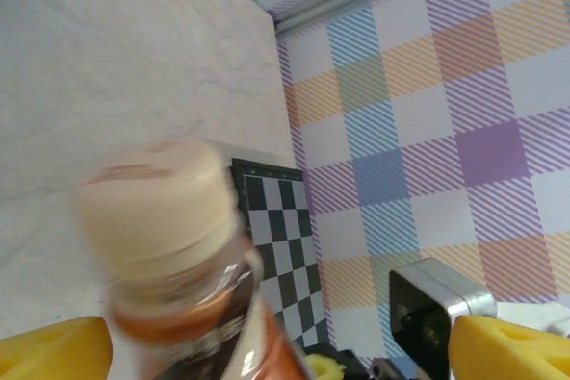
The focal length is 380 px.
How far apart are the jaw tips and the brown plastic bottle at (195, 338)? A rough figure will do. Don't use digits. two centimetres
